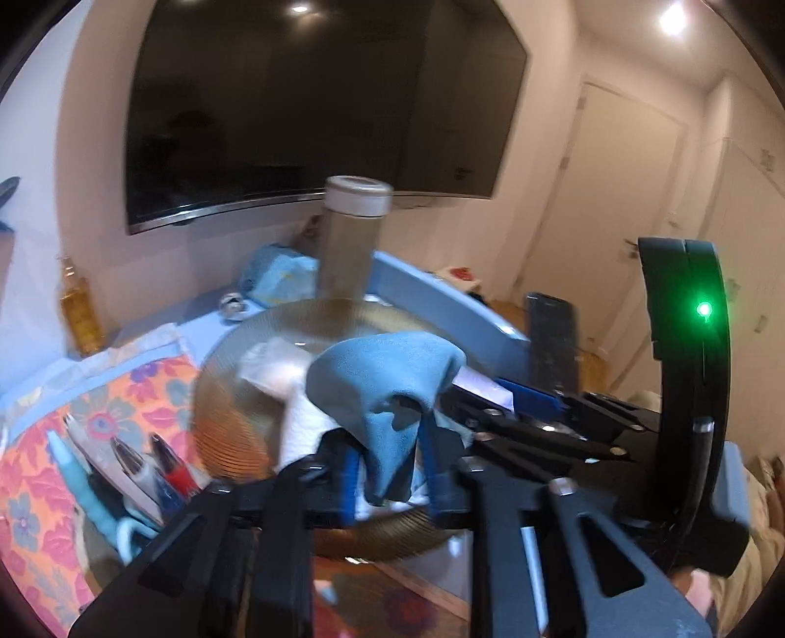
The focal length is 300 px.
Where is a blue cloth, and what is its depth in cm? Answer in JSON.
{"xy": [374, 384], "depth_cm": 9.3}
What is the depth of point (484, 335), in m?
0.40
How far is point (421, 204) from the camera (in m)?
0.78
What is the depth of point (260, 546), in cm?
4.6
